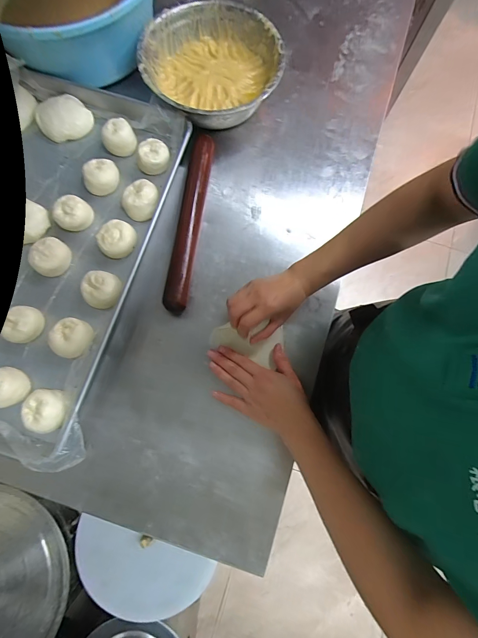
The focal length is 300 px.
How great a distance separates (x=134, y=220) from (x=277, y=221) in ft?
0.845

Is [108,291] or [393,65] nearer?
[108,291]

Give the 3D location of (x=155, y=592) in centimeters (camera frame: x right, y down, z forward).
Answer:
(-22.3, 73.0, 79.7)

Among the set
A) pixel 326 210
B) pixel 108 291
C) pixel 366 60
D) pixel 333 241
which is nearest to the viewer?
pixel 333 241

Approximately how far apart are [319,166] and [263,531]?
628 mm

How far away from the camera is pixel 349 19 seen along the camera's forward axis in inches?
26.08

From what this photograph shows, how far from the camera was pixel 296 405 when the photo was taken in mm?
426

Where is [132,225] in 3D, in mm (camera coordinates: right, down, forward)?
(-189, -166, 530)

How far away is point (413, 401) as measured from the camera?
0.706 ft

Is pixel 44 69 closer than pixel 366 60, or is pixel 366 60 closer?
pixel 44 69

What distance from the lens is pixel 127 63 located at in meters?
0.603

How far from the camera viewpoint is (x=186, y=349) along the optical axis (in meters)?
0.489

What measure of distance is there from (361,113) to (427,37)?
969mm

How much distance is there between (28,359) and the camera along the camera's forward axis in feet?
1.560

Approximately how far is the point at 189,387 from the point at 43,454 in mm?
214

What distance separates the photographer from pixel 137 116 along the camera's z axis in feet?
1.880

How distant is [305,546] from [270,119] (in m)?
1.479

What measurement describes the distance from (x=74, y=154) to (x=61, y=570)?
39.40 inches

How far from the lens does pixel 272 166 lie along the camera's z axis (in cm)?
57.3

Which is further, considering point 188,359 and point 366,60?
point 366,60

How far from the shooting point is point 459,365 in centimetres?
18.3

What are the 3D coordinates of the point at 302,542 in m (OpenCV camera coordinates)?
(0.259, 0.916, 1.225)

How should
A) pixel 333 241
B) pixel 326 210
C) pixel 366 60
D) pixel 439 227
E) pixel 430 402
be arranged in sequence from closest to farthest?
1. pixel 430 402
2. pixel 439 227
3. pixel 333 241
4. pixel 326 210
5. pixel 366 60
